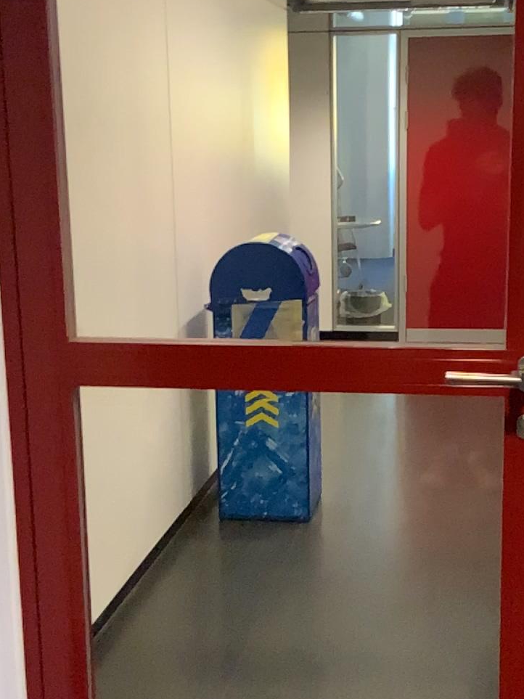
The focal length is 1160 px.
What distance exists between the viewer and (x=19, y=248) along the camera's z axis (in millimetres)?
2281

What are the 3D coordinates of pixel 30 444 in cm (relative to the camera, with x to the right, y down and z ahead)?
(-46, 19, 234)

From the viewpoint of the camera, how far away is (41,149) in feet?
7.34

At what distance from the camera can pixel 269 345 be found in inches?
89.7

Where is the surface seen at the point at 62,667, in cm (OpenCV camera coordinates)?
(-42, 67, 245)

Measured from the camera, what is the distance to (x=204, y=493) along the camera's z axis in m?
4.71

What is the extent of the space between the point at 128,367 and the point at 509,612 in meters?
0.88

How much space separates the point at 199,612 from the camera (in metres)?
3.68

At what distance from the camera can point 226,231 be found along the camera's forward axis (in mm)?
4991

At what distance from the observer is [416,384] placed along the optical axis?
2.14 m

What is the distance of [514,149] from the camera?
2.10 m

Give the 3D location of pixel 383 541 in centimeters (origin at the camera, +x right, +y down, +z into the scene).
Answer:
(45, 71, 424)

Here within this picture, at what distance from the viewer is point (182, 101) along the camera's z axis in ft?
14.2
